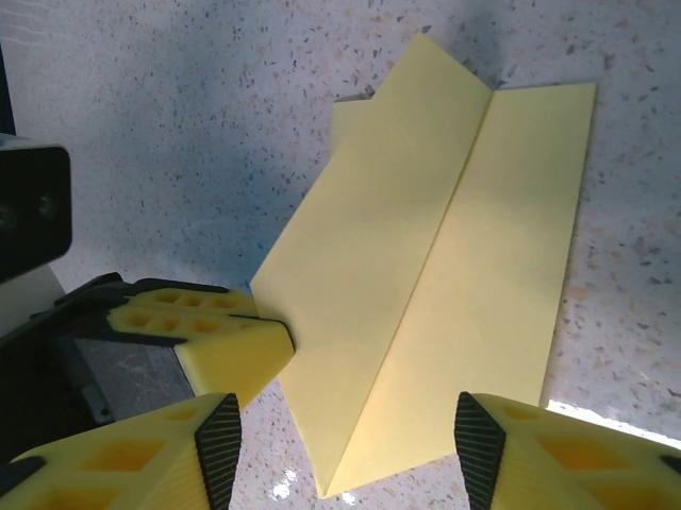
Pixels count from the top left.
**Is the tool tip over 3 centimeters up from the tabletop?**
Yes

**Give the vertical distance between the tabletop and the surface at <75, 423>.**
It's 9.6 centimeters up.

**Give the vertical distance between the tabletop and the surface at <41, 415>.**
Its height is 10.5 centimeters.

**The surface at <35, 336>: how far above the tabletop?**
It's 10.2 centimeters up.

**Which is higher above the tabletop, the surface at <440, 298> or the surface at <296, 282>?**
It's the surface at <296, 282>.

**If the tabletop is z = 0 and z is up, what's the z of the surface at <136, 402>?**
Its height is 8.2 centimeters.

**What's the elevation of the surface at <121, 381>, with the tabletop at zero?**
Its height is 8.6 centimeters.

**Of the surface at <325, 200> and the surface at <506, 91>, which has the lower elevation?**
The surface at <506, 91> is lower.

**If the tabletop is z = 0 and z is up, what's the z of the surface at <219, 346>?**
It's 6.1 centimeters up.

